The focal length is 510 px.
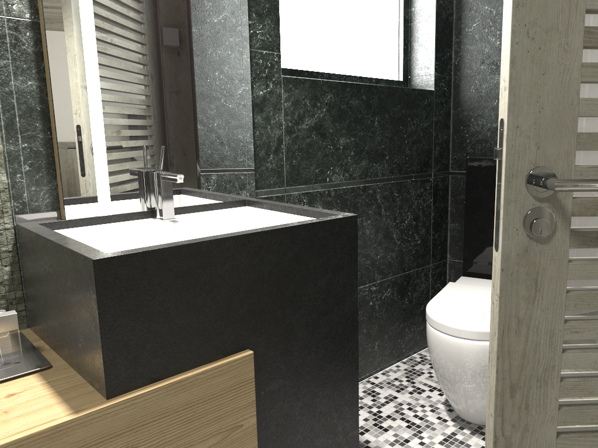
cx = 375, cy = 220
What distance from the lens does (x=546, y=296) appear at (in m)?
1.05

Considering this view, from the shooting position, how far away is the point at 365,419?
7.75 feet

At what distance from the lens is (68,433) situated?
41.8 inches

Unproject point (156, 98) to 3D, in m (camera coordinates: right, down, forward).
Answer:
(-0.73, -0.40, 1.70)

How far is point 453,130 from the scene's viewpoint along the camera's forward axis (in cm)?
304

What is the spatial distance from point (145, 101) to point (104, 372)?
3.04ft

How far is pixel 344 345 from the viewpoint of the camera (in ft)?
5.51

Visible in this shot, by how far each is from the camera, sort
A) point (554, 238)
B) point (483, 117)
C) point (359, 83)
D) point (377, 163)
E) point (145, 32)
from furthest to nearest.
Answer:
point (483, 117) > point (377, 163) > point (359, 83) > point (145, 32) > point (554, 238)

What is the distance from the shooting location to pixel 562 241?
1030mm

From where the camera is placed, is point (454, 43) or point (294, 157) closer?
point (294, 157)

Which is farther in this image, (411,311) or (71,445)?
(411,311)

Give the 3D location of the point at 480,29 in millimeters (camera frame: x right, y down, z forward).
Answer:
(596, -1078, 2881)

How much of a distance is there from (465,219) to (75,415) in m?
2.14

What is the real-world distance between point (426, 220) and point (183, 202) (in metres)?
1.51

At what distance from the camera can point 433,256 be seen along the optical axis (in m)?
3.06

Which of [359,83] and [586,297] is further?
[359,83]

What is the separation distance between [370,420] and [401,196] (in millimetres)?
1147

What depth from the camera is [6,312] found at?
4.21ft

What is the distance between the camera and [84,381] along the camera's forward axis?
4.00 feet

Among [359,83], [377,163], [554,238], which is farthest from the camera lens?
[377,163]

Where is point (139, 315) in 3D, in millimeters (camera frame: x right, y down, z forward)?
(-540, 219, 1166)

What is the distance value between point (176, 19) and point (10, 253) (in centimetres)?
90

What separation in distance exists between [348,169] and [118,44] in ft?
3.74
